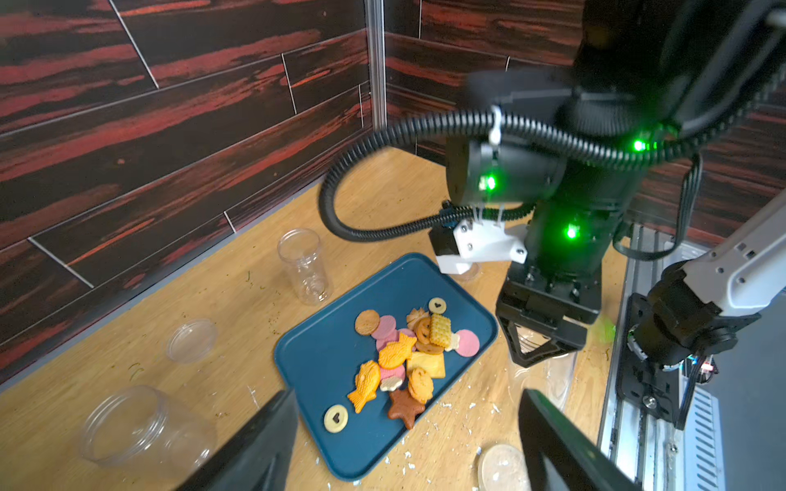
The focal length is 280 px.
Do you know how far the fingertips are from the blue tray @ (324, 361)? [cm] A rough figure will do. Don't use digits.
thirty-six centimetres
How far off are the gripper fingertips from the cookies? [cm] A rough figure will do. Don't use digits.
thirty-two centimetres
